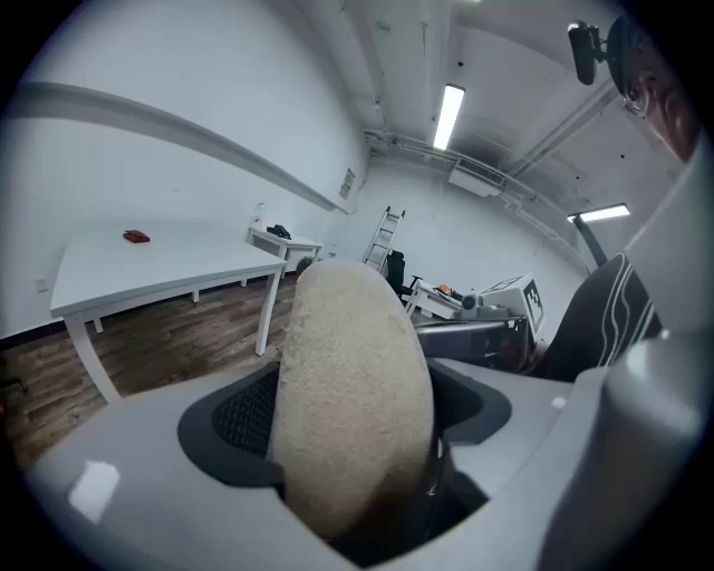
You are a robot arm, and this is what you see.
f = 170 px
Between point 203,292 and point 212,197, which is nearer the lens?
point 212,197
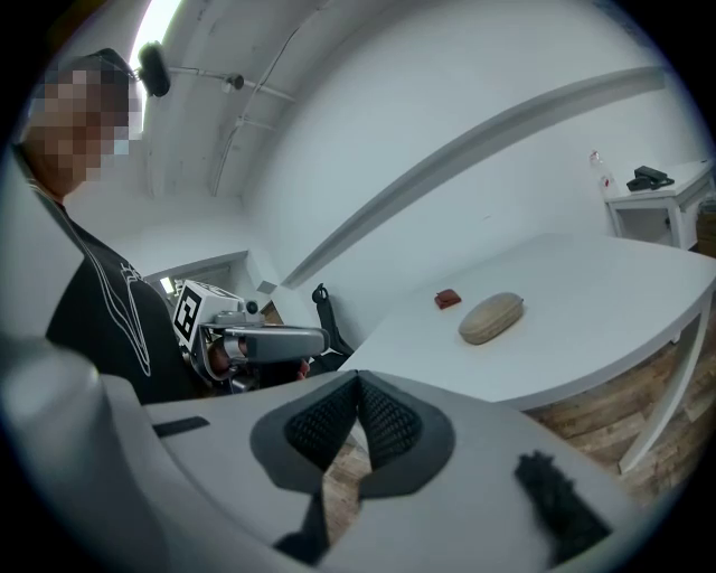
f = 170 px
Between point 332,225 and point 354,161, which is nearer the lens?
point 354,161
